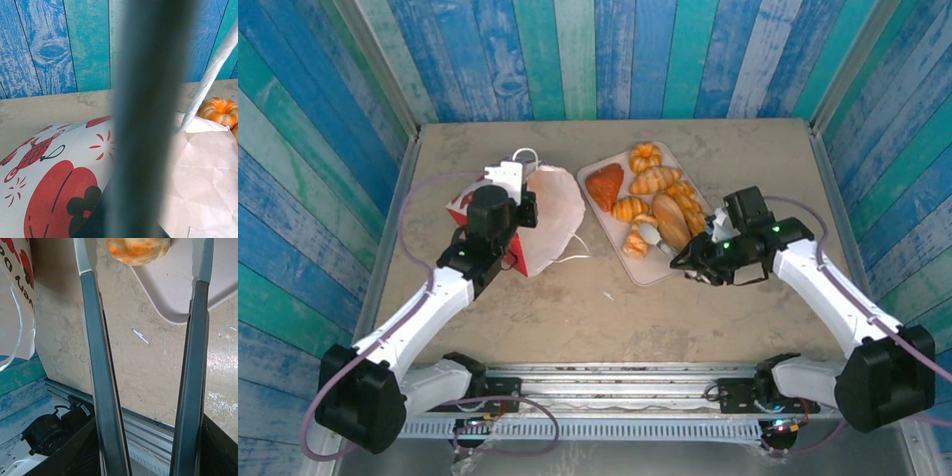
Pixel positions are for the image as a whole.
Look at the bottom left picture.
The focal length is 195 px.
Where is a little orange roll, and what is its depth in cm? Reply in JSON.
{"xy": [137, 248], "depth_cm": 16.9}
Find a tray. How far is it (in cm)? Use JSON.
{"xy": [175, 287], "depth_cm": 20.8}
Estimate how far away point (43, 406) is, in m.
0.76
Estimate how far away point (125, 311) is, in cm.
28.1
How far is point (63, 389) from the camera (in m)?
0.63
